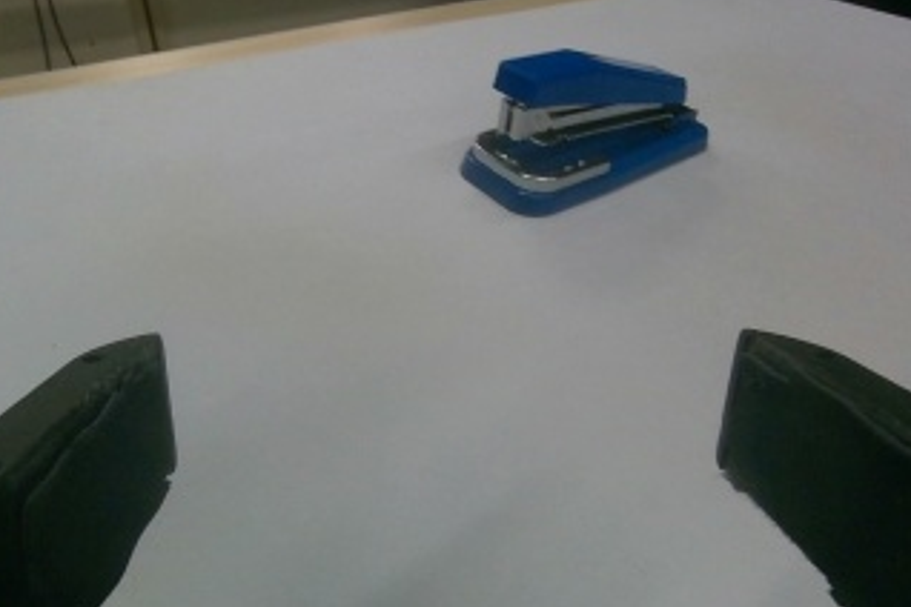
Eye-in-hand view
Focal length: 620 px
Physically, the blue stapler is about 0.113 m in length.
The real-world width of the blue stapler is close to 0.067 m.
The distance between the lens and the blue stapler is 0.293 m.
